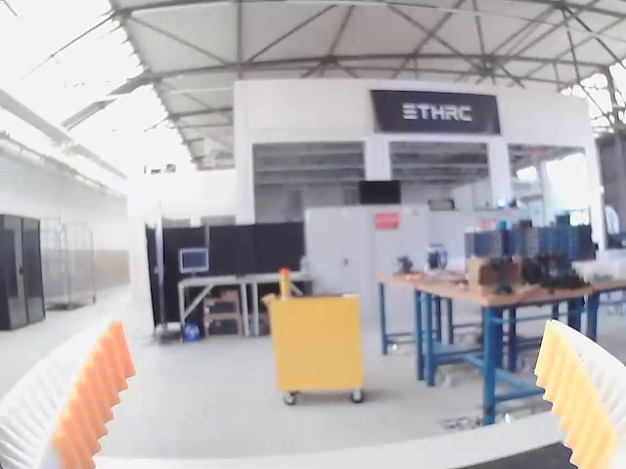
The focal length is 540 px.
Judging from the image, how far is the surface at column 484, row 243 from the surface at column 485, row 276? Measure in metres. Around 1.20m.
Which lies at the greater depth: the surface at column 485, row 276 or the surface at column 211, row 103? The surface at column 211, row 103, it's more distant.
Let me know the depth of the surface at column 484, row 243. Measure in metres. I'd estimate 4.51m.
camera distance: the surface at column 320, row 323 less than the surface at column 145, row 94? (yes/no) Yes
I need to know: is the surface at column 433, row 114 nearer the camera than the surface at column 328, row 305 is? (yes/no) No
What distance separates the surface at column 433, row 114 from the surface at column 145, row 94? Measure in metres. ~4.11m
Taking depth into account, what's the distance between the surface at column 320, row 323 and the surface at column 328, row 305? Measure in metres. Roughly 0.16m in a straight line.
